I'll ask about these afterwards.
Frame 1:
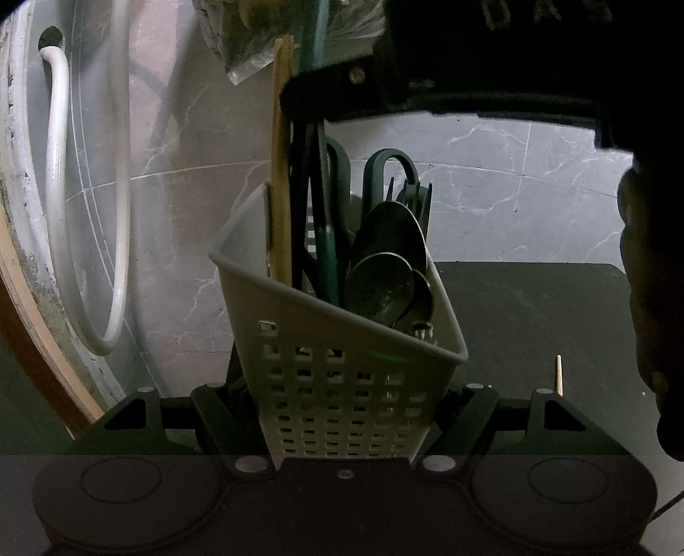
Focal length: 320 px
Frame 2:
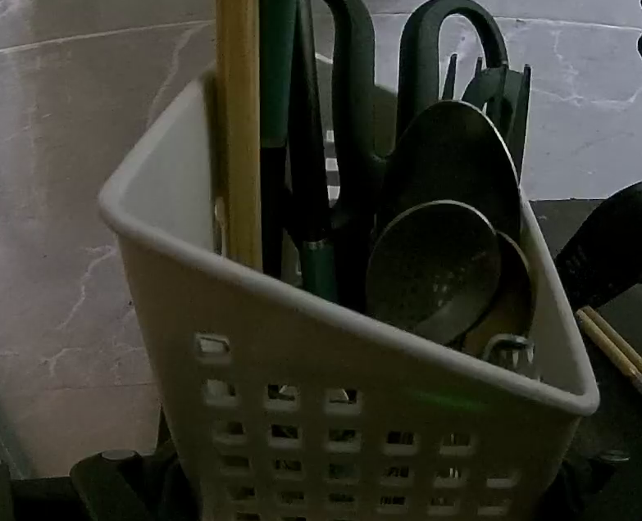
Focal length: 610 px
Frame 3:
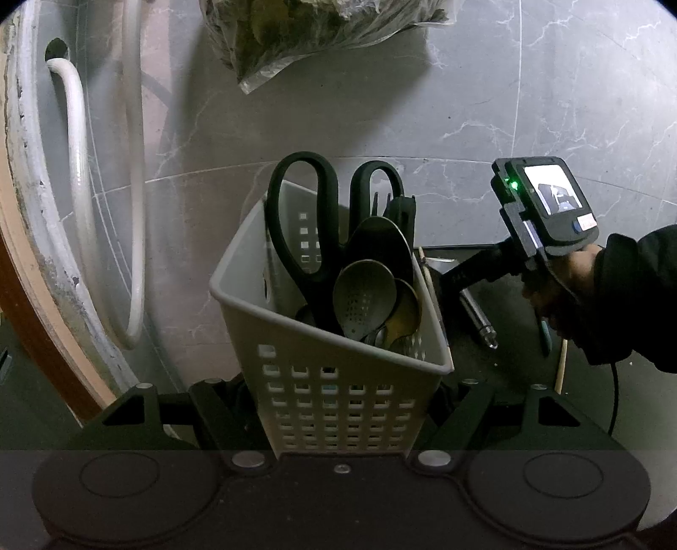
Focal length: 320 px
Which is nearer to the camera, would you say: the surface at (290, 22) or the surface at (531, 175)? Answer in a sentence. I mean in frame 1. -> Of the surface at (290, 22) and the surface at (531, 175), the lower depth value goes to the surface at (290, 22).
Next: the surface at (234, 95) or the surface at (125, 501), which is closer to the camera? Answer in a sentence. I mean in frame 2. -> Of the surface at (234, 95) and the surface at (125, 501), the one in front from the camera's view is the surface at (125, 501).
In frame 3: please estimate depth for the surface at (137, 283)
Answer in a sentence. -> The range from the camera to the surface at (137, 283) is 0.348 metres.
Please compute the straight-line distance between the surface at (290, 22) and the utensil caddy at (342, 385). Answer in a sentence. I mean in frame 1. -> From the surface at (290, 22) to the utensil caddy at (342, 385) it is 0.232 metres.
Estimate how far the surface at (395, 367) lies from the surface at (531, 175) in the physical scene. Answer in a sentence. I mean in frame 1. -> The straight-line distance between the surface at (531, 175) and the surface at (395, 367) is 0.429 metres.
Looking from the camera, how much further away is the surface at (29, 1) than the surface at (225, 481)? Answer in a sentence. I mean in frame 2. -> With the surface at (225, 481) set to zero depth, the surface at (29, 1) sits at 0.229 metres.
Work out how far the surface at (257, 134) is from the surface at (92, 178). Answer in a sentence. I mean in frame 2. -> Taking depth into account, the surface at (257, 134) and the surface at (92, 178) are 0.320 metres apart.
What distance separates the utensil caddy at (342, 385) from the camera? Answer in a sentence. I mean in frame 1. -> Measured from the camera, the utensil caddy at (342, 385) is 0.097 metres away.
